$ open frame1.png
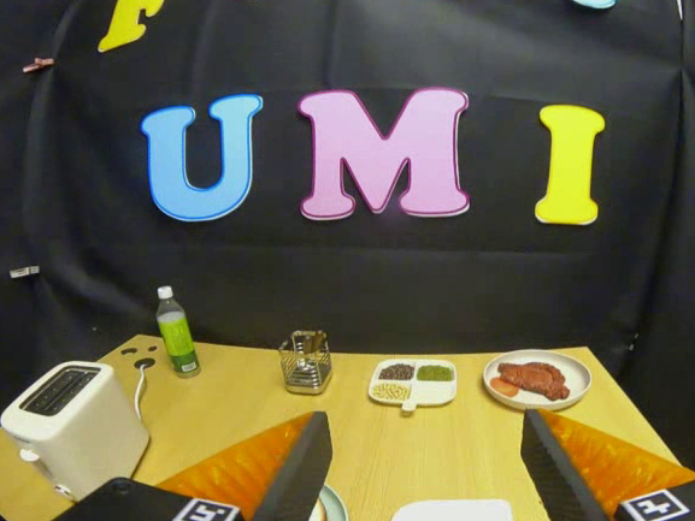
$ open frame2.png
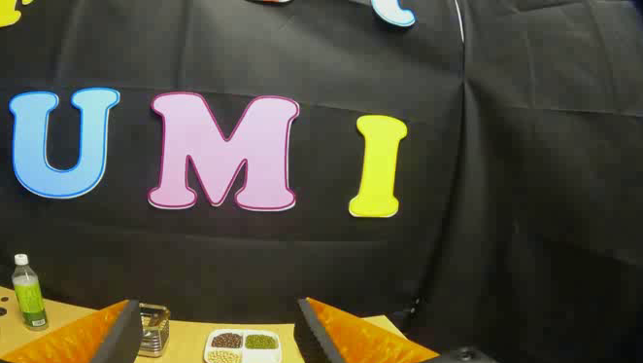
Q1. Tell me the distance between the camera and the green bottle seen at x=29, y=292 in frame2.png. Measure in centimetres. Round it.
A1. 42

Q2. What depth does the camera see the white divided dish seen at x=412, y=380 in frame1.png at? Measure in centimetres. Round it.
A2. 69

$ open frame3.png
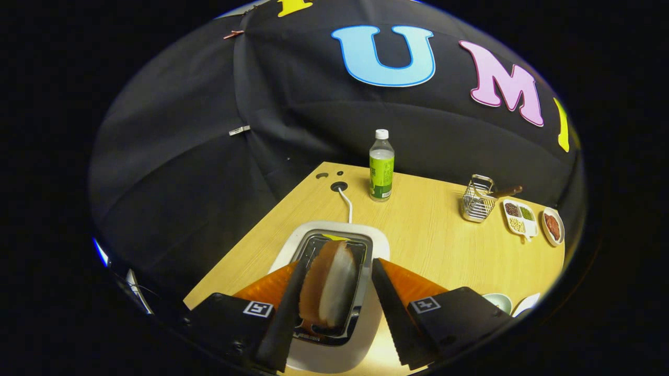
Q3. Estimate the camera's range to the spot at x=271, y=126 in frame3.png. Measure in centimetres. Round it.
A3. 67

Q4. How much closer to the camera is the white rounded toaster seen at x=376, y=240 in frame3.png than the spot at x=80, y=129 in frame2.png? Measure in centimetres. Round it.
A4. 42

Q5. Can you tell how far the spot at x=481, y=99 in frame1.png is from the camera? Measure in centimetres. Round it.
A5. 75

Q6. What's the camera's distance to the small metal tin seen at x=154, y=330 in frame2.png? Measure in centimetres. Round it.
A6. 49

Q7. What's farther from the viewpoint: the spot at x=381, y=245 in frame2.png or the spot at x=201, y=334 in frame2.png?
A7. spot at x=381, y=245 in frame2.png

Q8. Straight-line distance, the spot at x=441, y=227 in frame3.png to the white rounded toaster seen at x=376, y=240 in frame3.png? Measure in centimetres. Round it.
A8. 29

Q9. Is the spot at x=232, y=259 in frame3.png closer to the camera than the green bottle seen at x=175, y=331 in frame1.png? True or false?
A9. true

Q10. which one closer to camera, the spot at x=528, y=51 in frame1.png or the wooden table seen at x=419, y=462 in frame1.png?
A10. wooden table seen at x=419, y=462 in frame1.png

